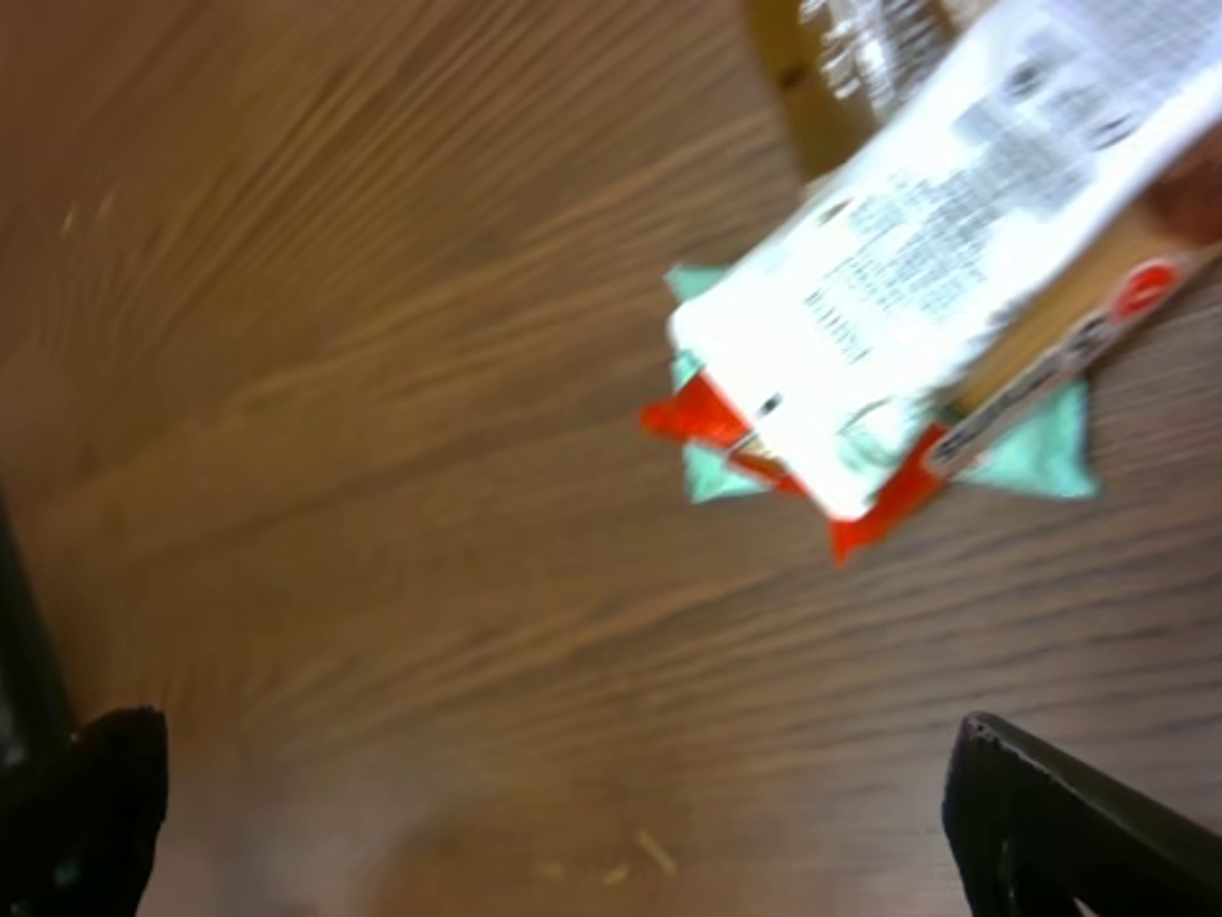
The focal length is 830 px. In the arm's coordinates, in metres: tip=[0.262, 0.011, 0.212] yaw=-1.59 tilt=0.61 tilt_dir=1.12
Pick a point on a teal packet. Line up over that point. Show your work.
Teal packet: at (1032, 462)
Spot straight below the gripper: (853, 505)
Gap right in the image ≈ 0.037 m
Gap up in the image ≈ 0.006 m
Image right, in the arm's axes = (cos(yaw), sin(yaw)) = (cos(-1.59), sin(-1.59)) = (-0.019, -1.000)
Image up, in the arm's axes = (-sin(yaw), cos(yaw)) = (1.000, -0.019)
Move = gap right · image right + gap up · image up = 0.037 · (-0.019, -1.000) + 0.006 · (1.000, -0.019) = (0.005, -0.037) m
New position = tip + move = (0.262, 0.011) + (0.005, -0.037) = (0.267, -0.026) m
Length of the move = √(0.005² + (-0.037)²) = 0.037 m
Lined up already (within 0.02 m)? 0.037 ≥ 0.02, so no
